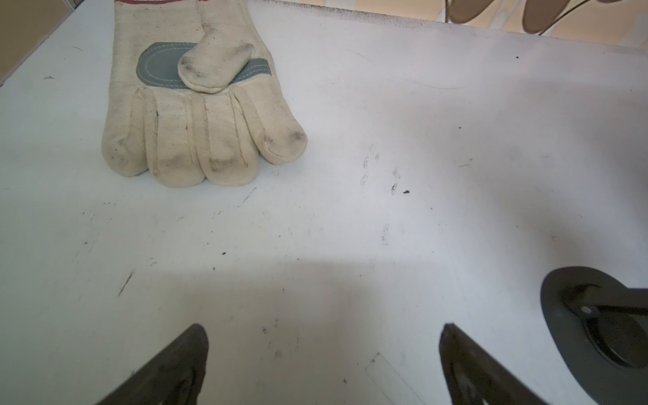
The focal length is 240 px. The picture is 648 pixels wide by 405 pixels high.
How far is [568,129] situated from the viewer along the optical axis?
0.246 meters

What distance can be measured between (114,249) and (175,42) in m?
0.189

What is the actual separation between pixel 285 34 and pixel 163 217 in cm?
23.4

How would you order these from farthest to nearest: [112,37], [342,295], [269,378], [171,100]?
1. [112,37]
2. [171,100]
3. [342,295]
4. [269,378]

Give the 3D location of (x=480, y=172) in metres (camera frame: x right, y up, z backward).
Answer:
(0.135, 0.025, -0.202)

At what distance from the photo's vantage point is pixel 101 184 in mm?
157

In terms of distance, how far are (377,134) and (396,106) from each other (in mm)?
44

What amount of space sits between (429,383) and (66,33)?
40.4 cm

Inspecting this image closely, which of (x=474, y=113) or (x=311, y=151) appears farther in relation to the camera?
(x=474, y=113)

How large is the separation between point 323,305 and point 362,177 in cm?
9.4

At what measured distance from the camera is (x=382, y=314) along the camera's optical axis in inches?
5.43

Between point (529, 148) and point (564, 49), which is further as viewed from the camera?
point (564, 49)

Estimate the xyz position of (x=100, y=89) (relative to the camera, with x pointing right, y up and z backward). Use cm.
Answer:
(-18.9, 8.9, -19.8)

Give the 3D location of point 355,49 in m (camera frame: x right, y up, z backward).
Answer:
(0.037, 0.166, -0.273)

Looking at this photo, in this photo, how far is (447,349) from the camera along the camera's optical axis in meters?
0.089

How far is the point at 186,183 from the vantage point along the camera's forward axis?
6.18 inches

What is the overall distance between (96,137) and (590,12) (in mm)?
649

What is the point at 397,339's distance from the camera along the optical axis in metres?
0.132

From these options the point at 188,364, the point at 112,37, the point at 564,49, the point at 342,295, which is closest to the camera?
the point at 188,364

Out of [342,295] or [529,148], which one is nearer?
[342,295]

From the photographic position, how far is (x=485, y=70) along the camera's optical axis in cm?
28.5

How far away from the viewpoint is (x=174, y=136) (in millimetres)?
163

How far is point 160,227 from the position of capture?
14.8cm
